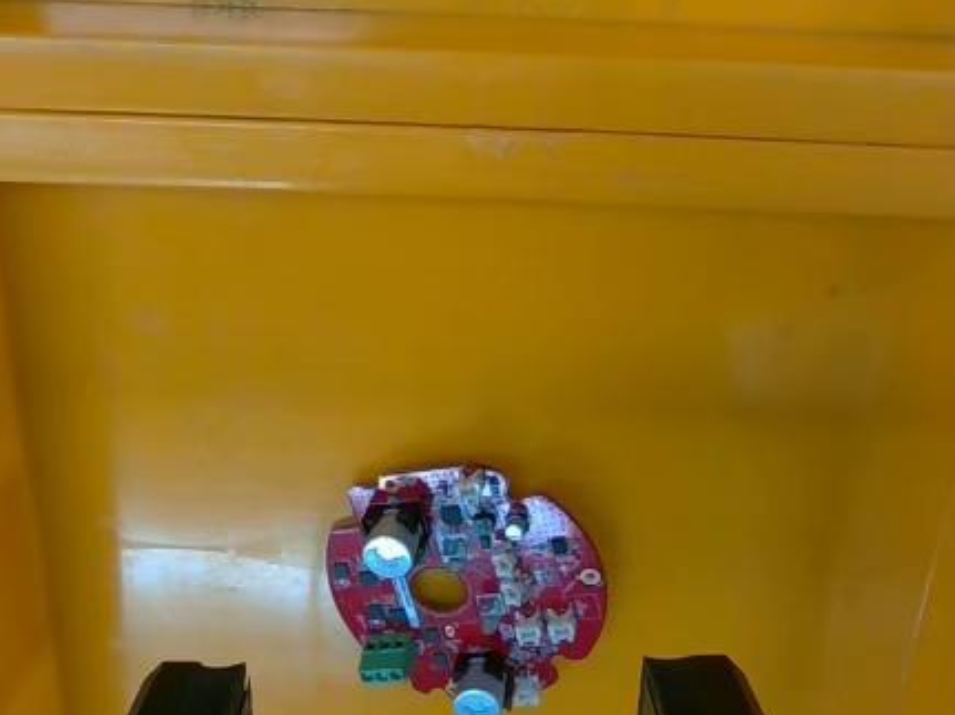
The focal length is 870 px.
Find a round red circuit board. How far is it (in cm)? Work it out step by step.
Position in the image: (466, 594)
Edges: (351, 522), (590, 652)
Size in the image = √((590 − 351)² + (652 − 522)²) = 272 px
Physical size ≈ 8.9 cm
Depth = focal length × physical size ÷ size in the image = 870 × 8.9 ÷ 272 = 28.5 cm
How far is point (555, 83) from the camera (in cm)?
17.6
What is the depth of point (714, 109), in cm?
17.8
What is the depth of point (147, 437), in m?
0.278
